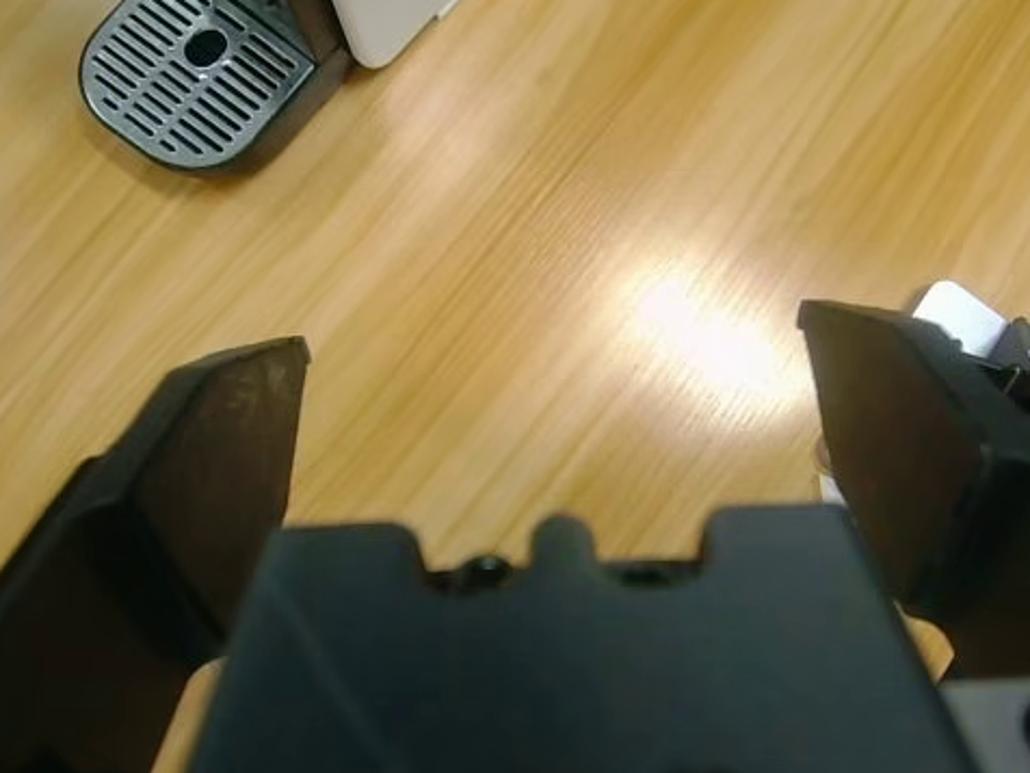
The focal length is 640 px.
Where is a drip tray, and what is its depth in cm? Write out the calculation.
Location: (187, 74)
Endpoints: (110, 18), (261, 131)
Apparent size = √((261 - 110)² + (131 - 18)²) = 189 px
True size ≈ 8.4 cm
Depth = focal length × true size / apparent size = 640 × 8.4 / 189 = 28.4 cm
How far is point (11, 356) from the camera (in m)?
0.284
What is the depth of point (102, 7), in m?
0.301
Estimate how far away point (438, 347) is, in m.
0.300
